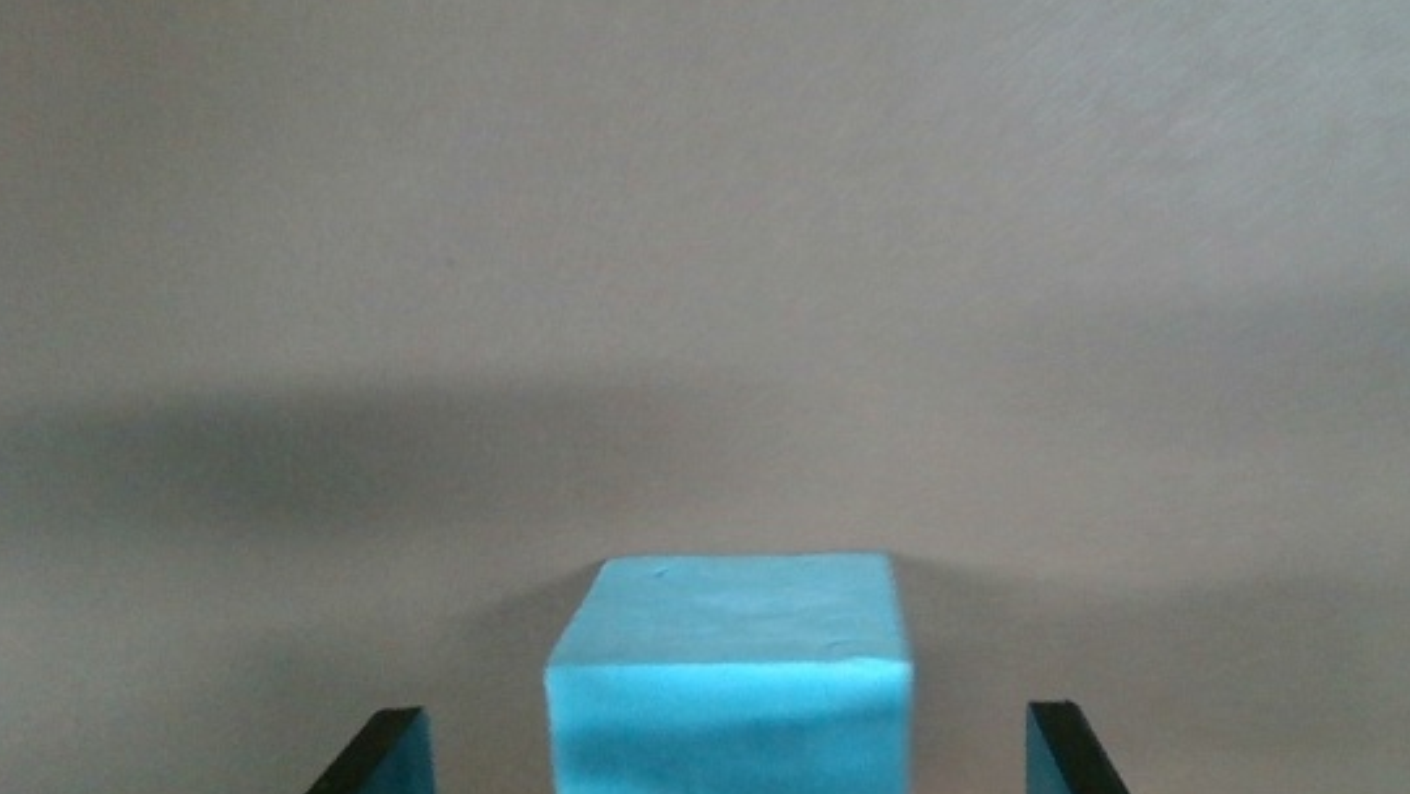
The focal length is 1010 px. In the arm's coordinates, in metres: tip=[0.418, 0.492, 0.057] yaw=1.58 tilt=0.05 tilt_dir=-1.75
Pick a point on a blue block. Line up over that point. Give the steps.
Blue block: pixel (721, 763)
Where the gripper would land: (733, 719)
Gap right in the picture ≈ -0.002 m
Gap up in the picture ≈ -0.007 m
Picture right, in the arm's axes = (cos(yaw), sin(yaw)) = (cos(1.58), sin(1.58)) = (-0.009, 1.000)
Picture up, in the arm's axes = (-sin(yaw), cos(yaw)) = (-1.000, -0.009)
Move = gap right · picture right + gap up · picture up = -0.002 · (-0.009, 1.000) + (-0.007) · (-1.000, -0.009) = (0.007, -0.002) m
Target = tip + move = (0.418, 0.492) + (0.007, -0.002) = (0.425, 0.490) m
Distance to move = √(0.007² + (-0.002)²) = 0.007 m
Already lined up (within 0.02 m)? 0.007 < 0.02, so yes
